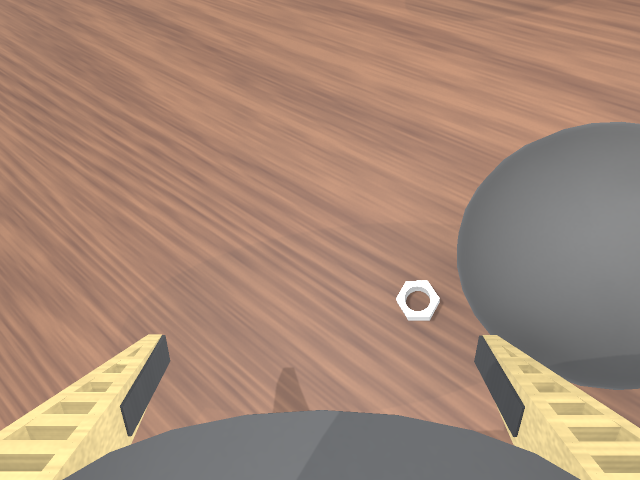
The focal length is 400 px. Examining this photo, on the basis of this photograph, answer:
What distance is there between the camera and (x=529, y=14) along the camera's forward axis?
177 millimetres

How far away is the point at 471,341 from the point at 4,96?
31.4cm

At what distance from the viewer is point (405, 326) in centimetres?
14.3

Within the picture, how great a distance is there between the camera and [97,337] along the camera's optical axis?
0.176 m

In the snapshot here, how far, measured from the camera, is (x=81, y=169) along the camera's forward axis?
217 mm

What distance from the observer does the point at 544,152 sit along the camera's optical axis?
0.092 metres

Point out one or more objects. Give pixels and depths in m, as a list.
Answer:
- ball (561, 253): 0.080 m
- nut (418, 287): 0.142 m

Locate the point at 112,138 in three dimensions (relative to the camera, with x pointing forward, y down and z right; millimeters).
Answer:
(219, -56, -114)

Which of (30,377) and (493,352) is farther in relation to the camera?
(30,377)

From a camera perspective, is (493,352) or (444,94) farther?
(444,94)

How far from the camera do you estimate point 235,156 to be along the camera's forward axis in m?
0.192

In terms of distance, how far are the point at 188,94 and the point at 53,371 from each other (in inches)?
5.89

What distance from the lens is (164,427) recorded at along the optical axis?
0.153 m

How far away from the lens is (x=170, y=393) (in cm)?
15.7

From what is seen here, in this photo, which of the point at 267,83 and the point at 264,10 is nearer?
the point at 267,83

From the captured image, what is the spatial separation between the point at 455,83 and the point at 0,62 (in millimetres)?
304

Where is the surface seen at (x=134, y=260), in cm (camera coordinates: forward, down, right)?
(18.5, 1.0, -8.6)

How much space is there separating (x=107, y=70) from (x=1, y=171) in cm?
8.6
